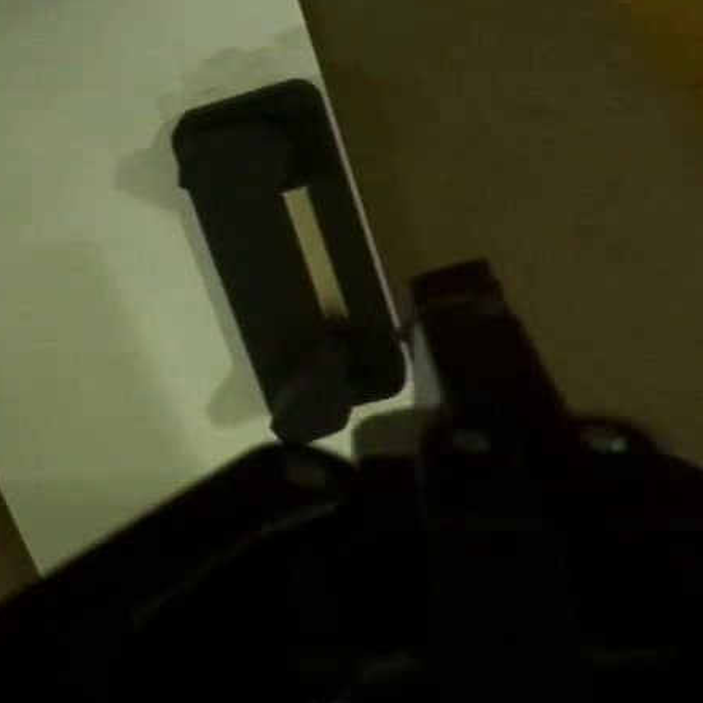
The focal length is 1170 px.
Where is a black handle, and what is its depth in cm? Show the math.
Position in the image: (257, 152)
Edge pixels: (238, 97), (343, 426)
Size in the image = sqrt((343 - 238)**2 + (426 - 97)**2) = 345 px
Real size ~ 13.3 cm
Depth = focal length * real size / size in the image = 1170 * 13.3 / 345 = 45.1 cm
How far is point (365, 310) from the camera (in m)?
0.466
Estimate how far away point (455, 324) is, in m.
0.162
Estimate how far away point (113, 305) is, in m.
0.488
